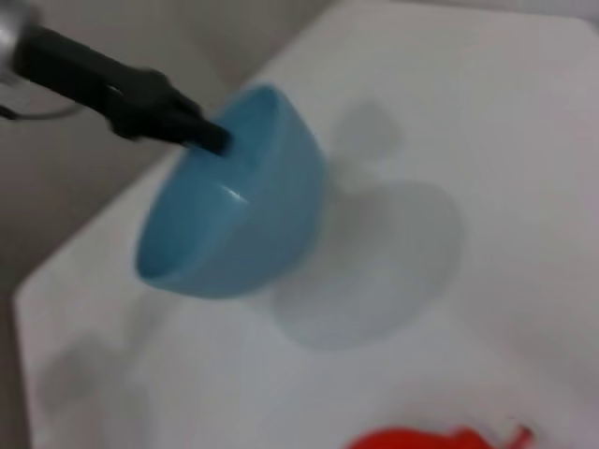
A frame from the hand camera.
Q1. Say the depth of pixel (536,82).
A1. Approximately 43.0 cm

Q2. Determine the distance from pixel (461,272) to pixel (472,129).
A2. Approximately 13.6 cm

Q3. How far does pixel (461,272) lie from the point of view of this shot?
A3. Approximately 34.9 cm

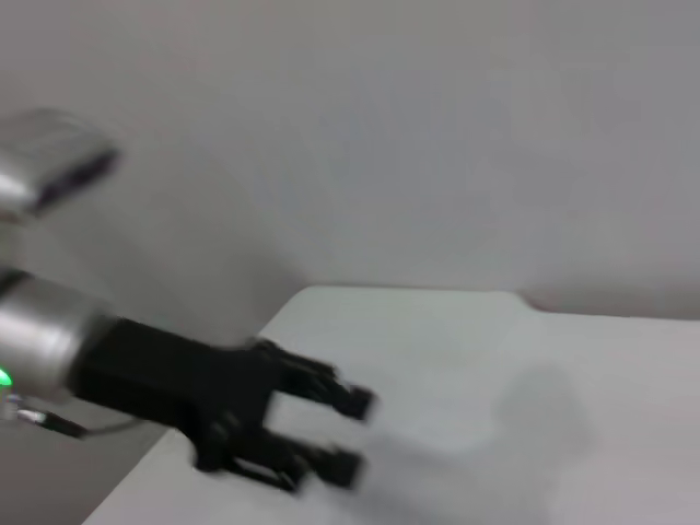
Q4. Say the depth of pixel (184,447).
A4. Approximately 75.7 cm

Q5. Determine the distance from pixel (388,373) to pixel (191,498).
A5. Approximately 23.4 cm

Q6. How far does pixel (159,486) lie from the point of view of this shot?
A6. Approximately 72.0 cm

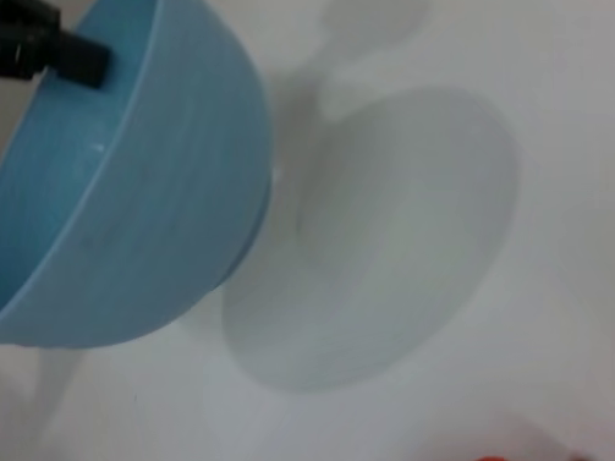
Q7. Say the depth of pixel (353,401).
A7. Approximately 25.8 cm

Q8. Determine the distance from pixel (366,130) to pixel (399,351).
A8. Approximately 12.3 cm

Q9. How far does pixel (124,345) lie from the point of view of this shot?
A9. Approximately 37.7 cm

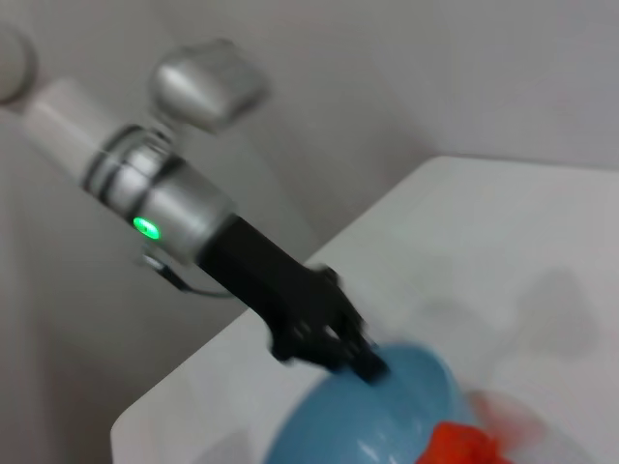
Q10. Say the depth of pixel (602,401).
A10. Approximately 36.3 cm

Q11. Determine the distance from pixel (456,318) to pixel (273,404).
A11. Approximately 19.6 cm

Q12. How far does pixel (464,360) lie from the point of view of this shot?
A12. Approximately 46.0 cm

